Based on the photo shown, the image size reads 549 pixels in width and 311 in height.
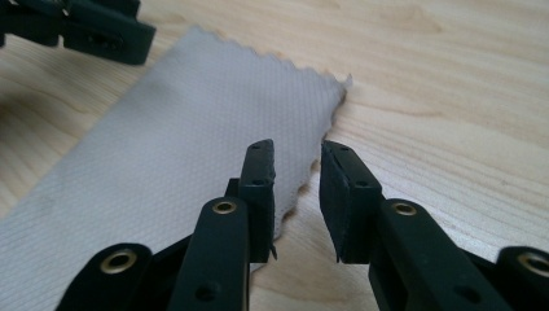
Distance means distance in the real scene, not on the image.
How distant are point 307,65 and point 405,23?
7.1 cm

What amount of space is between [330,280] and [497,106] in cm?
12.4

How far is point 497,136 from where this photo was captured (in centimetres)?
13.8

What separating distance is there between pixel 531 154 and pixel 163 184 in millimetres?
180

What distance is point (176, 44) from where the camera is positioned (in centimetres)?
19.6

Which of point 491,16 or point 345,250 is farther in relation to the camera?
point 491,16

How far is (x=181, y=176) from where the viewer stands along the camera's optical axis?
14.7cm

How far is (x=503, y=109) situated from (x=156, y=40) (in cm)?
21.8

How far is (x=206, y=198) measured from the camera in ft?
0.458

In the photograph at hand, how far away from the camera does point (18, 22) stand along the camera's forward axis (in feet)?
0.376

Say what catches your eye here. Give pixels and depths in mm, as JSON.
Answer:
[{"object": "cloth", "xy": [175, 141], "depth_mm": 158}]

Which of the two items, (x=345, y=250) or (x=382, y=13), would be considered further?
(x=382, y=13)

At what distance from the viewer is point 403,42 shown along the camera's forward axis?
17.3 cm

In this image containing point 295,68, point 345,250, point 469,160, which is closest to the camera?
point 345,250

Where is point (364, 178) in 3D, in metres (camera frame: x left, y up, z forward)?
(-0.023, -0.006, 0.072)

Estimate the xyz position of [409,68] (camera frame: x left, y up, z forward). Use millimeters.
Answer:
(-79, 51, 163)

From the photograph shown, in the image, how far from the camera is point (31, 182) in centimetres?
15.7

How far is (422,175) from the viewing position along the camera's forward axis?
0.133m
